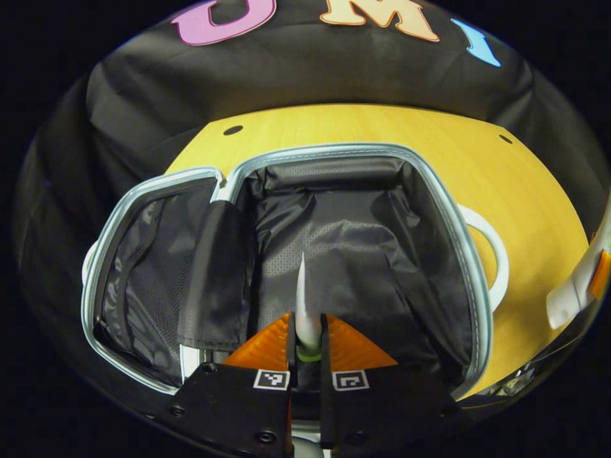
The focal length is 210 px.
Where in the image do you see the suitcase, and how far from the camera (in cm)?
(456, 216), 14.7 cm

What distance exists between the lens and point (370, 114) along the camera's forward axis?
0.442 meters

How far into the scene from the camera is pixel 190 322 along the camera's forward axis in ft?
0.381

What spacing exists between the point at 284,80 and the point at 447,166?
46.9 centimetres

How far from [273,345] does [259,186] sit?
0.204 metres

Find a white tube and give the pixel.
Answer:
[303, 296]

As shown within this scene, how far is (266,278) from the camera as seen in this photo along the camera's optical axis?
20.1 cm

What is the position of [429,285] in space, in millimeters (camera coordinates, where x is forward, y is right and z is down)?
(160, 117, 61)

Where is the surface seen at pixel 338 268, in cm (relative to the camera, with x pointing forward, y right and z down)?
(20.0, 3.4, 4.5)

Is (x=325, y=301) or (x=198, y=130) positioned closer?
(x=325, y=301)

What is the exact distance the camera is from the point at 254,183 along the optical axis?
9.33 inches

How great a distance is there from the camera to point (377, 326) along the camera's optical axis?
15.6 cm

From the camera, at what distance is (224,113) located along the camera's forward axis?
0.495 meters

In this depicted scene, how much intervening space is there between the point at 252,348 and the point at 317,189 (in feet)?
0.700

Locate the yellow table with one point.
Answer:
(414, 134)

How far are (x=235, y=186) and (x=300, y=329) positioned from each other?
0.173 meters

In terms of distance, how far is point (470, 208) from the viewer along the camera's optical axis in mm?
242

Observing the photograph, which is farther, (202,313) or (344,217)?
(344,217)

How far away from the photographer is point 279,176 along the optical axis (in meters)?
0.240

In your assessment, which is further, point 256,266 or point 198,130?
point 198,130
